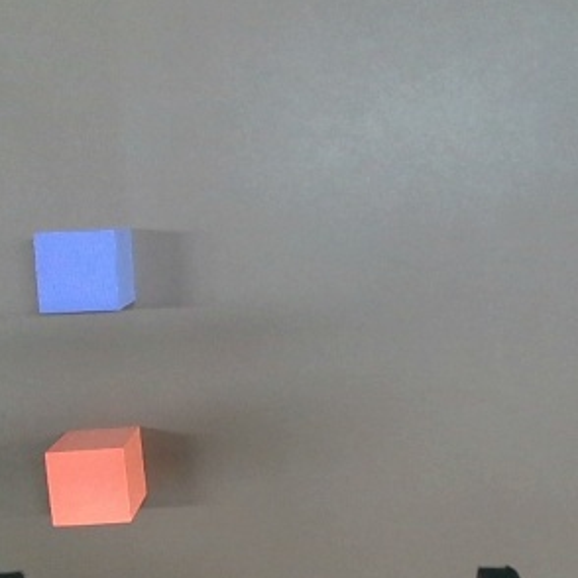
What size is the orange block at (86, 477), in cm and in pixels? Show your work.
Physical span ≈ 7.5 cm
Endpoints: (49, 480), (145, 473)
Apparent span = sqrt((145 - 49)^2 + (480 - 473)^2) = 96 px
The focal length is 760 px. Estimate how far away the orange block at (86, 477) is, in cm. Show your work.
Distance from the camera = focal length * physical span / apparent span = 760 * 7.5 / 96 = 59.4 cm
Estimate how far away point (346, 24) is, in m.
0.593
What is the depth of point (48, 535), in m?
0.655
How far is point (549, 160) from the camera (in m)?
0.606
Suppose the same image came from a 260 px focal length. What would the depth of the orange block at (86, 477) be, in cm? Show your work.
Distance from the camera = focal length * physical span / apparent span = 260 * 7.5 / 96 = 20.3 cm
